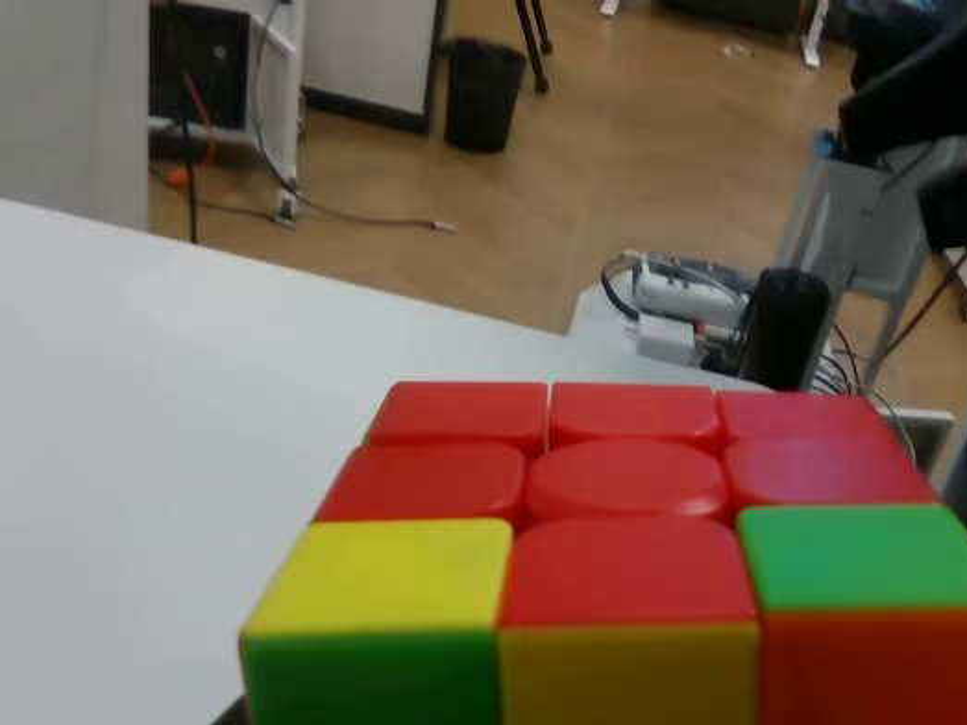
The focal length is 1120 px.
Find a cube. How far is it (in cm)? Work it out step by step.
Location: (629, 629)
Endpoints: (501, 678), (758, 678)
Size in the image = 758 - 501 = 257 px
Real size ≈ 1.8 cm
Depth = focal length × real size / size in the image = 1120 × 1.8 / 257 = 7.8 cm
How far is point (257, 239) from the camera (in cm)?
229.9
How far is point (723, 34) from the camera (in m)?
4.891
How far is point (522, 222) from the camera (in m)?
2.705
